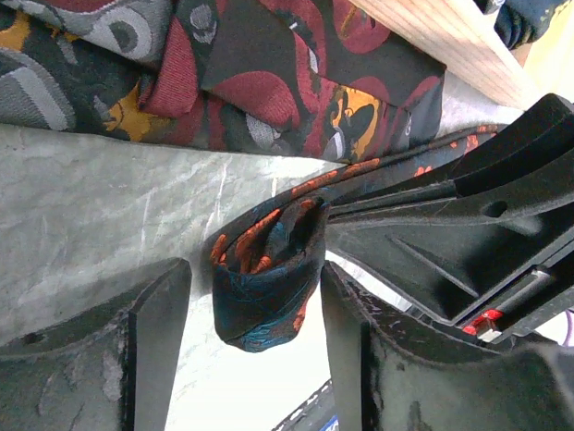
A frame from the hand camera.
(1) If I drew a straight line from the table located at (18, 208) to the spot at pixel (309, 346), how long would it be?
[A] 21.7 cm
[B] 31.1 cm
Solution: A
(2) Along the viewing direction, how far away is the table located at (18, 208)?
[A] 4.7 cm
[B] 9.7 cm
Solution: B
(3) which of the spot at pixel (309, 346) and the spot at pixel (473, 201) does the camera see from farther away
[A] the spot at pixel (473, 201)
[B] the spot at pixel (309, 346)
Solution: B
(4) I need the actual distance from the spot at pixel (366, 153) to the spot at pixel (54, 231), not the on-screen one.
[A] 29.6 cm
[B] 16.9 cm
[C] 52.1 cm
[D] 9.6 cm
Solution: B
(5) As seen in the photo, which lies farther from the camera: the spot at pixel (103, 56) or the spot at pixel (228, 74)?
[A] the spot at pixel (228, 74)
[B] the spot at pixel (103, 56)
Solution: A
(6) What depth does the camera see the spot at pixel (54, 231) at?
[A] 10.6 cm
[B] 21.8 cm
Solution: A
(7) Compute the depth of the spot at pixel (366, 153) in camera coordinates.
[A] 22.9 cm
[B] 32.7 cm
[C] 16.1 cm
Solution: A
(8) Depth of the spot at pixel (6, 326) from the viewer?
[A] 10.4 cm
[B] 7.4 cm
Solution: A
